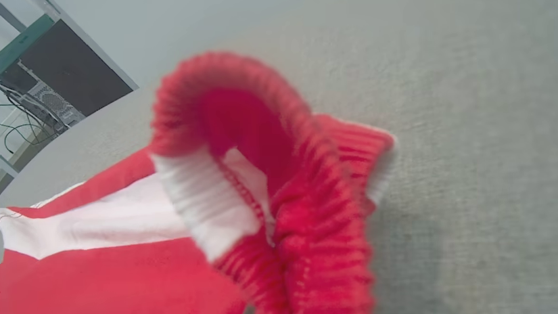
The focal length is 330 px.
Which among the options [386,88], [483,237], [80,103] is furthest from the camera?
[80,103]

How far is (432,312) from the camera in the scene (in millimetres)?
81

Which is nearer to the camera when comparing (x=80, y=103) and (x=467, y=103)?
(x=467, y=103)

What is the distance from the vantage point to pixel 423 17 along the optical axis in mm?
176

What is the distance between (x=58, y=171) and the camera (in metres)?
0.379

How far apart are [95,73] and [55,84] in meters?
0.125

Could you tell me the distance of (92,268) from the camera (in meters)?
0.161

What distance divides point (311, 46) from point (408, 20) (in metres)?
0.067

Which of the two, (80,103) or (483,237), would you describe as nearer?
(483,237)

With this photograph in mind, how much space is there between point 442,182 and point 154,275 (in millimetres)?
115

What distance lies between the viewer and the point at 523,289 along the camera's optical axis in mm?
73

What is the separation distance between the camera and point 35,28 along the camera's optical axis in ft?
3.522

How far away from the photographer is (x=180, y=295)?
0.122 meters

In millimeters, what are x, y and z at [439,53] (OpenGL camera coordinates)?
(72, 47, -148)

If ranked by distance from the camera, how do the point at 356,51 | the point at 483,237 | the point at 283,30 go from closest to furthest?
1. the point at 483,237
2. the point at 356,51
3. the point at 283,30

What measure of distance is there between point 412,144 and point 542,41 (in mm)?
64

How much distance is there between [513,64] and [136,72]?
0.769m

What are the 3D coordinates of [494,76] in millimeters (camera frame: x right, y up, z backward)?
(81, 31, -121)

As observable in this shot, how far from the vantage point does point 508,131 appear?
102mm

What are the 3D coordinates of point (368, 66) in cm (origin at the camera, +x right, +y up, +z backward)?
(4.6, 4.6, -17.2)

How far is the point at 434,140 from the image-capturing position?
0.116m

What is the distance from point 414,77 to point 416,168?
0.053 metres

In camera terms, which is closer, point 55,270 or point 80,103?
point 55,270
